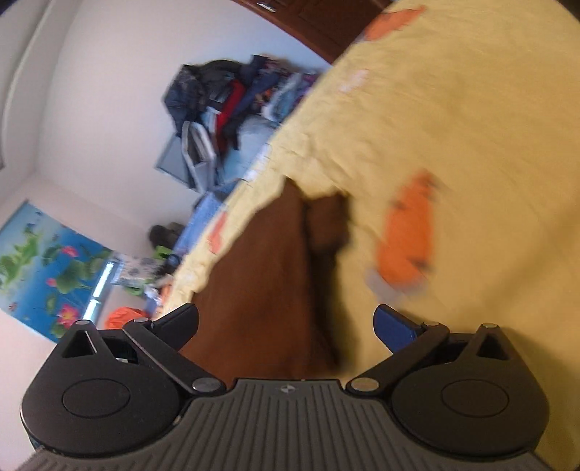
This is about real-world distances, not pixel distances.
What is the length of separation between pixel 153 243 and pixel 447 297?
321.9cm

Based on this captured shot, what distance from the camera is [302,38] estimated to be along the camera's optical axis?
1.697 m

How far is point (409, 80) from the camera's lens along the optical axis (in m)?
0.183

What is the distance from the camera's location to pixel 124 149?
2.222 meters

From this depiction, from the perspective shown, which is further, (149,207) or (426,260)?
(149,207)

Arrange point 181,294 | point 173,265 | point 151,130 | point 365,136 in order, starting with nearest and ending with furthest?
point 365,136 → point 181,294 → point 173,265 → point 151,130

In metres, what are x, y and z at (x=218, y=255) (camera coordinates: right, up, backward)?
(-0.120, -0.023, -0.456)

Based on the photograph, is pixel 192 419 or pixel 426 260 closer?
pixel 192 419

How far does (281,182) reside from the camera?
1.122 ft

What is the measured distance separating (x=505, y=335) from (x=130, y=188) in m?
3.100

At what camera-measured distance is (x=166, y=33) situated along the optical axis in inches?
61.89

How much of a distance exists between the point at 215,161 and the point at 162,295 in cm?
116.5

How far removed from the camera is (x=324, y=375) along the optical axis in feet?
0.426

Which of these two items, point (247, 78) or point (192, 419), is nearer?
point (192, 419)

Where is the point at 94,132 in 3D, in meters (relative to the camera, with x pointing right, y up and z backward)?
(-1.947, 1.107, -2.041)

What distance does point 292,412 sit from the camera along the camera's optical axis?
0.156ft

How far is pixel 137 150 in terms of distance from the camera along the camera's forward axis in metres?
2.264

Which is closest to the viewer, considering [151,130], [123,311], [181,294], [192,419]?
[192,419]

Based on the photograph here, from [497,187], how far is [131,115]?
2728mm

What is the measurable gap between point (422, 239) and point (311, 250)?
8.7 cm

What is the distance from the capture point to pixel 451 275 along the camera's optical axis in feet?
0.332

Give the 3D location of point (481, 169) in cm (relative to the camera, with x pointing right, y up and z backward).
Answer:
(9.5, 3.6, -10.3)

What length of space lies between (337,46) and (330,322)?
2.288m
